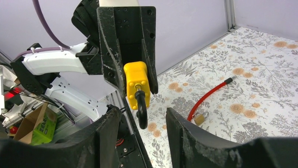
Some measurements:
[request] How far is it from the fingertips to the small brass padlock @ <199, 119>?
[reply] The gap is 43.1 cm.
